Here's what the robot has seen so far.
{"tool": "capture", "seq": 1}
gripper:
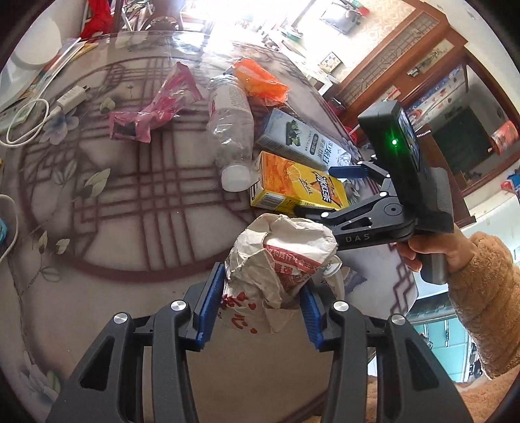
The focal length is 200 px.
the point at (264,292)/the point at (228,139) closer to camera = The point at (264,292).
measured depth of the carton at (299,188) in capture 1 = 9 inches.
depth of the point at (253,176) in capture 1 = 8 inches.
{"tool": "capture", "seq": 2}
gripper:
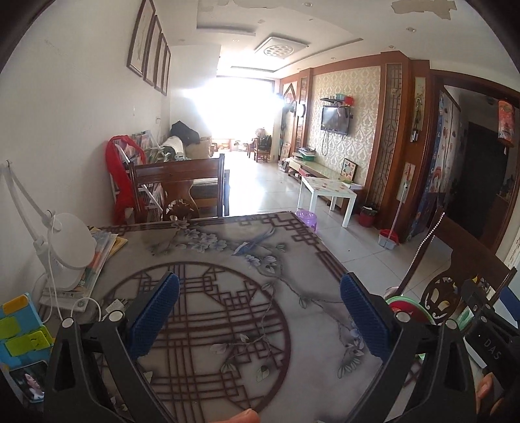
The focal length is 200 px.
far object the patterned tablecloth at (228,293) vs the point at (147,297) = The patterned tablecloth at (228,293).
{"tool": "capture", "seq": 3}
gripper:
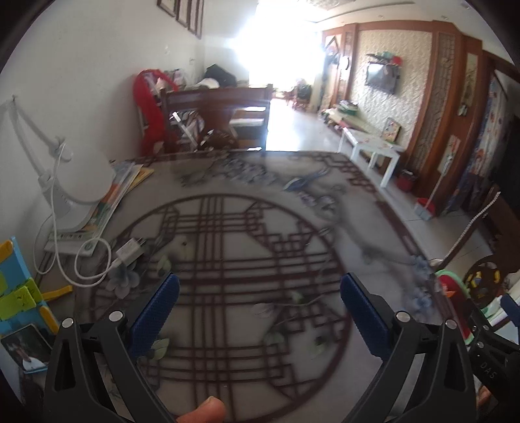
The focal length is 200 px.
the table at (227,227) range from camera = 15 inches.
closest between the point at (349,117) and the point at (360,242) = The point at (360,242).
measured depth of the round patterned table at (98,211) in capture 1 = 6 inches.
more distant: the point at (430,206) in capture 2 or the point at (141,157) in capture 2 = The point at (430,206) in capture 2.
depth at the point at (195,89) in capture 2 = 114 inches.
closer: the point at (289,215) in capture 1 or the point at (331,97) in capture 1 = The point at (289,215) in capture 1.
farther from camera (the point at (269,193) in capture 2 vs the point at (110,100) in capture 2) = The point at (269,193) in capture 2.
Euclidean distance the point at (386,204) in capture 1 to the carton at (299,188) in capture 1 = 4 inches.
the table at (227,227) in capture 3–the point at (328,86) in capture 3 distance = 189 inches.
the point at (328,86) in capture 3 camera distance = 144 inches.
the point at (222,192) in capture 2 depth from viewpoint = 34 inches.
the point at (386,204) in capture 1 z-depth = 6 inches.
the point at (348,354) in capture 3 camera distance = 8 inches.
